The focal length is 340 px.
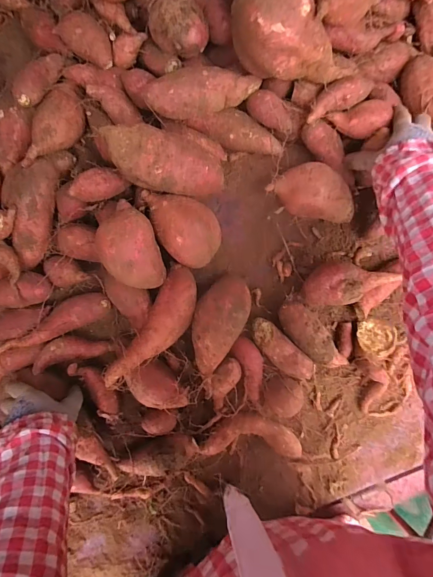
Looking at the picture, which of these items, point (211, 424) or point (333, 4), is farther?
point (211, 424)

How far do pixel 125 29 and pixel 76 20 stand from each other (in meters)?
0.073

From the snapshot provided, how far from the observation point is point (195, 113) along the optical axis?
486 mm

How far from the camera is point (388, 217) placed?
449 millimetres

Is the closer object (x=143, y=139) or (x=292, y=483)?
(x=143, y=139)

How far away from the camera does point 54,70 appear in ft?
1.623

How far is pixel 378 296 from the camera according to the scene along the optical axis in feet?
1.785

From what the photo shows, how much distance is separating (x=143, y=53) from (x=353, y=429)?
673 millimetres

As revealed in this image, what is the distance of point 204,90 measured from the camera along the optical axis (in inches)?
18.16

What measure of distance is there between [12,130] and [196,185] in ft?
1.011

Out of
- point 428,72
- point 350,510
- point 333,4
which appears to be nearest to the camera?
point 333,4

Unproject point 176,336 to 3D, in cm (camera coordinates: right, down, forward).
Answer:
(-6.2, 7.0, 50.5)

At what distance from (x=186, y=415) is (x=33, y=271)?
33.7 cm

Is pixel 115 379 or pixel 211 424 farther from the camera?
pixel 211 424

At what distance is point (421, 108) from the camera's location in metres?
0.526

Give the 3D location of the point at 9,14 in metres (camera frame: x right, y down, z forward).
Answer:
(-0.354, -0.468, 0.540)

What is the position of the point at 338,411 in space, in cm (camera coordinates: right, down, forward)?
(19.1, 19.4, 57.1)

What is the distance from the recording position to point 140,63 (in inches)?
21.14

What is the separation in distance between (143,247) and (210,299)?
0.123m

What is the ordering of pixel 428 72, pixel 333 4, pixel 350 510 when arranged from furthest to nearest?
pixel 350 510 > pixel 428 72 > pixel 333 4

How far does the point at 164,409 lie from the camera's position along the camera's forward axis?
20.30 inches

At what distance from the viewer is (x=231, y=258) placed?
22.45 inches

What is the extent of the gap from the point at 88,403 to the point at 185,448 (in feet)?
0.535
